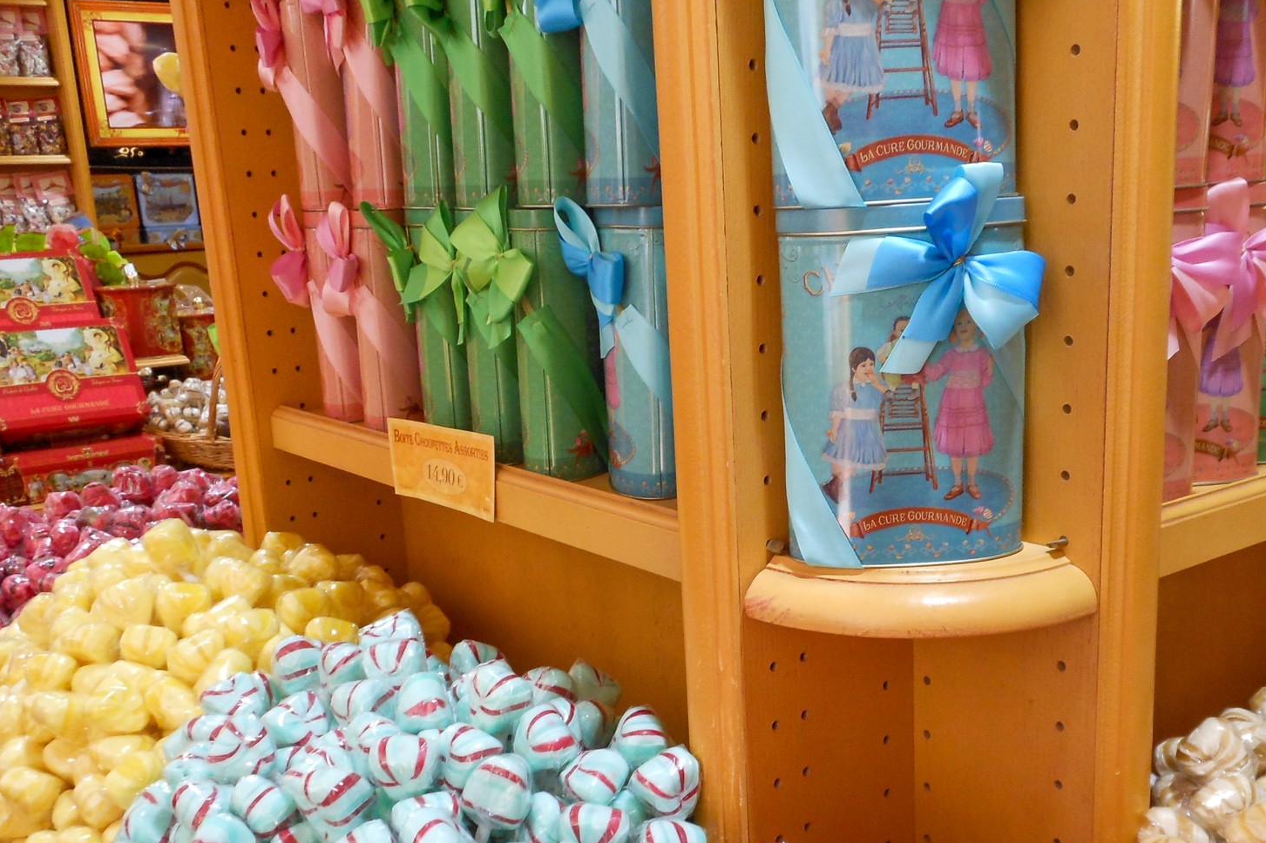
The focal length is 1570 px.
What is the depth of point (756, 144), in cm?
81.3
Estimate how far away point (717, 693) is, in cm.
87.1
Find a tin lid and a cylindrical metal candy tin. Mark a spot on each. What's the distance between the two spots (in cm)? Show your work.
Tin lid: pixel (883, 217), depth ≈ 77.3 cm
Cylindrical metal candy tin: pixel (890, 32), depth ≈ 76.5 cm
Difference across the image ≈ 8.9 cm
Depth difference = 77.3 − 76.5 = 0.8 cm
Distance = √(difference across the image² + depth difference²) = √(8.9² + 0.8²) = 8.9 cm
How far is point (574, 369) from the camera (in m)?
0.990
